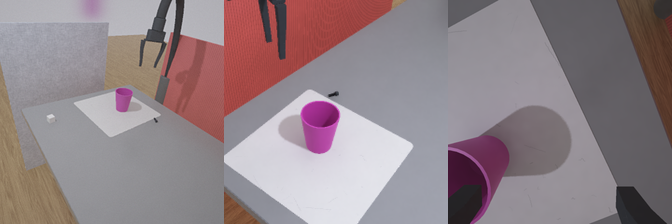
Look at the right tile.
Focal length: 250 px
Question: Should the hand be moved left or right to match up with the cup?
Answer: left

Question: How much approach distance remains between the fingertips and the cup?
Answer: about 18.1cm

